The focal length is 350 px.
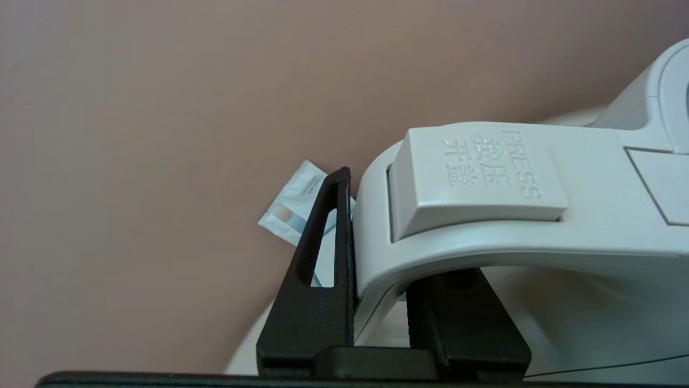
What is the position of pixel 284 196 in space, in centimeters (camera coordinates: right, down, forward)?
(-7.5, -0.2, 42.3)

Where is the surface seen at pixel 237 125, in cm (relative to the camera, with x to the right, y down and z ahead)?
(-11.1, -7.4, 35.7)

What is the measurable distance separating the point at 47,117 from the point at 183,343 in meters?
0.369

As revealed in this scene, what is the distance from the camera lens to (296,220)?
435 millimetres

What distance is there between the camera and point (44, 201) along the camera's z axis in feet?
1.086

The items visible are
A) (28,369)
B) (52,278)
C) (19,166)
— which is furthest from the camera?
(28,369)

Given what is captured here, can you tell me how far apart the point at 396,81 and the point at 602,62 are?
0.348 meters

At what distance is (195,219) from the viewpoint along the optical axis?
40.5cm

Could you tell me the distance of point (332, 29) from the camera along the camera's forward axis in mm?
334

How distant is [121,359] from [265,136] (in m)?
0.401

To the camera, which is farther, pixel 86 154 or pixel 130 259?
pixel 130 259

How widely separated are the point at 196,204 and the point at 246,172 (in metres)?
0.068

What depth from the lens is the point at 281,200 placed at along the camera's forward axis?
42.4 centimetres

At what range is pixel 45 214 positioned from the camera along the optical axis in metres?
0.339

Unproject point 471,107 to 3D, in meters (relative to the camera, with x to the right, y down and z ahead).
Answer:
(0.167, -0.121, 0.465)

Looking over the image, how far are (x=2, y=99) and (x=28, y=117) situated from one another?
0.061 feet

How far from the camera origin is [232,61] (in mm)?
318

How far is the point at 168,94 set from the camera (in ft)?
1.029

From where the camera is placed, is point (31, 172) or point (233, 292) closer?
point (31, 172)

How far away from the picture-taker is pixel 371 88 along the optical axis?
15.31 inches

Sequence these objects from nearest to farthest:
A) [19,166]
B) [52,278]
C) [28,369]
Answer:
[19,166] < [52,278] < [28,369]

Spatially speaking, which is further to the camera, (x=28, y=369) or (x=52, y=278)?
(x=28, y=369)

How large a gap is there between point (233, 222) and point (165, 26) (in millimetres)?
224
